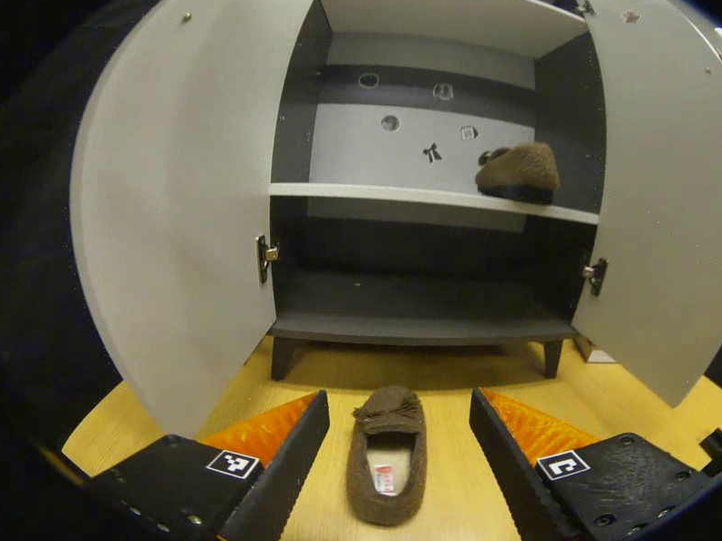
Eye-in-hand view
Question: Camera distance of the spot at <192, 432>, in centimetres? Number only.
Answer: 17.2

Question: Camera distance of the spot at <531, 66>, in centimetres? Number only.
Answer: 46.9

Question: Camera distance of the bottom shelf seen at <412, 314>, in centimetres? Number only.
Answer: 41.1

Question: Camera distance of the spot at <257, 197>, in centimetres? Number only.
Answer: 31.9

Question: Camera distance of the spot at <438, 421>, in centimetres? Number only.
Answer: 32.7

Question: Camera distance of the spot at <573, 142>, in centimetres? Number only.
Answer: 38.1

